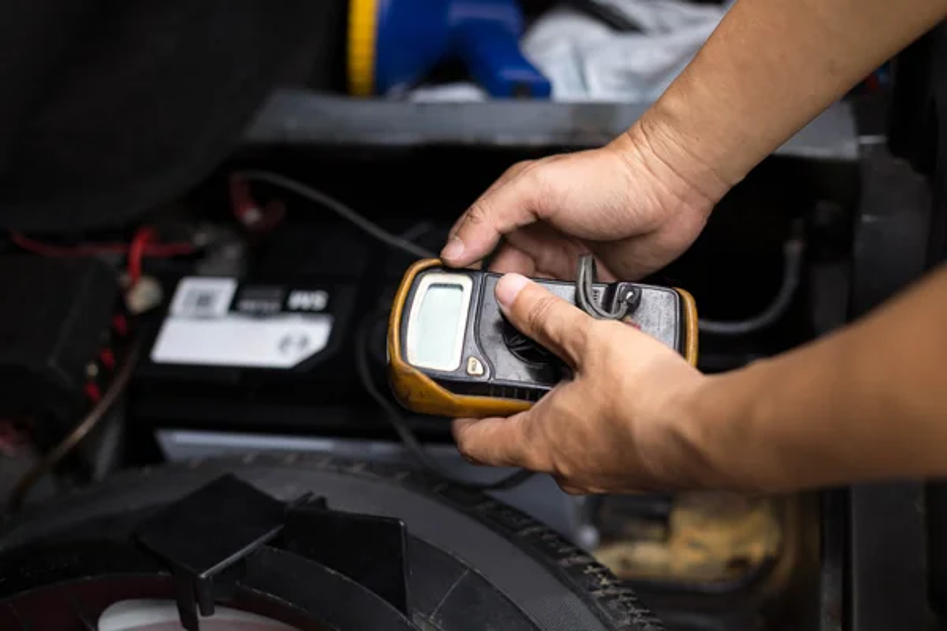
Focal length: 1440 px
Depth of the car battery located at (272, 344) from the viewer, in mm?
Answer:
roughly 1008mm
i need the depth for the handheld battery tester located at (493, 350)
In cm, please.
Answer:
roughly 82cm
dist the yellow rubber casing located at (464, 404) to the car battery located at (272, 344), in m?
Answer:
roughly 0.24m
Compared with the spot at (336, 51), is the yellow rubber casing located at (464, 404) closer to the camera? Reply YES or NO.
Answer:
YES
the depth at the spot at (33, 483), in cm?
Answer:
roughly 101cm
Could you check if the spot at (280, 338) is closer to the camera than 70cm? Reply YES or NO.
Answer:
NO
